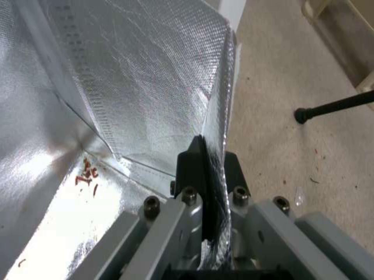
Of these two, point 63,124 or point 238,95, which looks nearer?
point 63,124

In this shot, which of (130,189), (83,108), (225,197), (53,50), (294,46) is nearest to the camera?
(225,197)

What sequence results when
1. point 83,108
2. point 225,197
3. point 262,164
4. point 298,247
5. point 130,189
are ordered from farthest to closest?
point 262,164, point 130,189, point 83,108, point 225,197, point 298,247

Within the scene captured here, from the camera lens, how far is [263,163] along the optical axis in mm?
370

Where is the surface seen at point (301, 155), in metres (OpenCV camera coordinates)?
(0.233, 0.023, 0.389)

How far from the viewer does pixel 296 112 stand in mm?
427

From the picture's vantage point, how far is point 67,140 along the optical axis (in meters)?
0.269

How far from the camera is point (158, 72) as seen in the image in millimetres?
147

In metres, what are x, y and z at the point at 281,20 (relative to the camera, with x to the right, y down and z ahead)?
(0.280, -0.275, 0.568)

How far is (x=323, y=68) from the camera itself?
1.686ft

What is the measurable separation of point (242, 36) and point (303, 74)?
0.175m

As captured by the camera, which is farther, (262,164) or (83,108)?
(262,164)

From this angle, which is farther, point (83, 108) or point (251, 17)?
point (251, 17)

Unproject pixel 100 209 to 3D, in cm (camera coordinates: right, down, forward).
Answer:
(-13.3, 7.9, 28.5)

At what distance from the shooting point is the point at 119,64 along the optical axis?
0.159 m

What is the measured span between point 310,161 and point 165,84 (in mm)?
365

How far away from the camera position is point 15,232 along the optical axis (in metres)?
0.246

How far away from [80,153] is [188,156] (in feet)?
0.790

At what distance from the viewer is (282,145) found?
0.392 metres

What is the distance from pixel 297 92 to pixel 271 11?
23.6 cm

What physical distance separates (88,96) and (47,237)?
0.180 m

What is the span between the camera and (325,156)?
1.310 feet

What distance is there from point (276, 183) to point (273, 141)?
0.227ft
